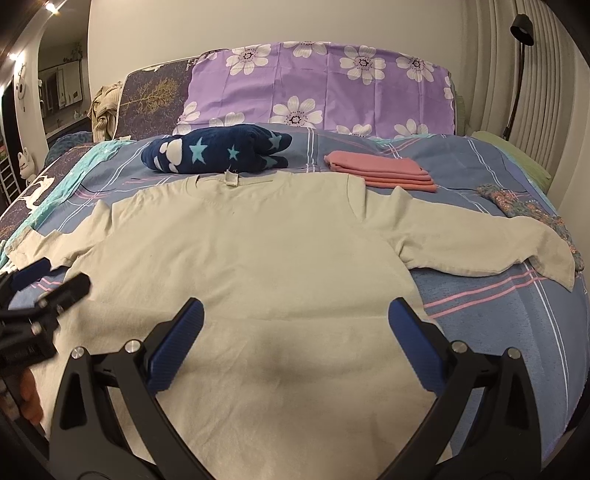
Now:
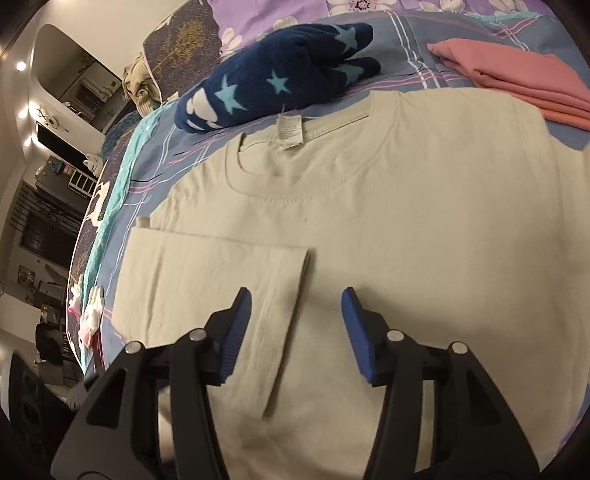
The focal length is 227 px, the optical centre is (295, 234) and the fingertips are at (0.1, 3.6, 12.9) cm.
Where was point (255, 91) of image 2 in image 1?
[216, 153]
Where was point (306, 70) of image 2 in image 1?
[249, 151]
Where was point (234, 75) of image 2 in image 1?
[208, 139]
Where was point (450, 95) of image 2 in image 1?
[316, 175]
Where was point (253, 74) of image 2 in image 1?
[221, 143]
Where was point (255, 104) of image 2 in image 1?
[211, 161]
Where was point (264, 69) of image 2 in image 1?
[229, 142]
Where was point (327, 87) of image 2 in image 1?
[255, 164]
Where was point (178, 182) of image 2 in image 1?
[144, 189]
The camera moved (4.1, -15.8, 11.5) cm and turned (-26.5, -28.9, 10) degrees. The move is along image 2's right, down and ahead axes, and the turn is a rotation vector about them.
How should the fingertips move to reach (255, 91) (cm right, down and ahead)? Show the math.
Same point in image 1: (216, 153)
Lens distortion: too large to triangulate
Depth by eye ~ 21.1 cm
Right of the camera ~ -4.4 cm
Down from the camera ~ -15.7 cm
From the fingertips = (right, down, depth) - fingertips = (-4.4, -15.7, 21.1) - (0.1, 3.6, 12.9) = (-4.5, -19.3, 8.2) cm
If I closed now, would that point be between the fingertips? no
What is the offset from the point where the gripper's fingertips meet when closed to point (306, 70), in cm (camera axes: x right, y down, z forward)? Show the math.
Same point in image 1: (249, 151)
Lens distortion: too large to triangulate
Depth by eye ~ 17.3 cm
Right of the camera ~ 1.0 cm
Down from the camera ~ -15.4 cm
From the fingertips = (right, down, depth) - fingertips = (1.0, -15.4, 17.3) - (0.1, 3.6, 12.9) = (0.9, -19.0, 4.4) cm
If I closed now, would that point be between the fingertips? no
